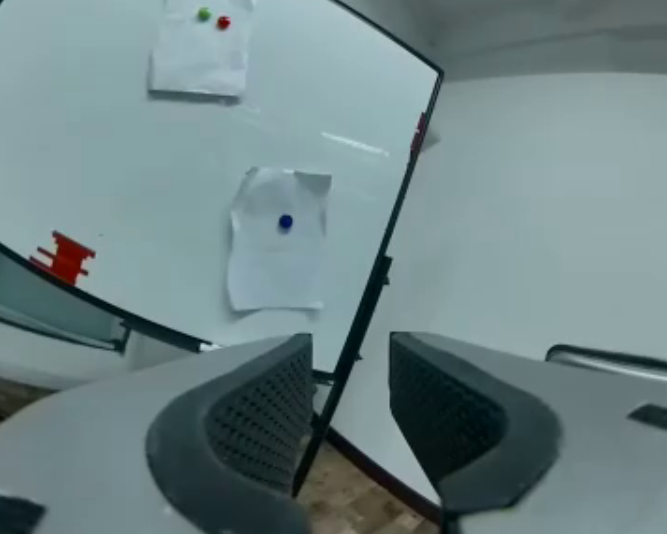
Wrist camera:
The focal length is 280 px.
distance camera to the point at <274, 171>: 57 cm.
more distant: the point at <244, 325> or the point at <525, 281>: The point at <525, 281>.
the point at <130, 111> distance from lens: 45 cm.
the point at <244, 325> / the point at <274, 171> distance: 33 cm.
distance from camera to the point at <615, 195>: 87 cm.
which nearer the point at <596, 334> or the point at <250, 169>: The point at <250, 169>.
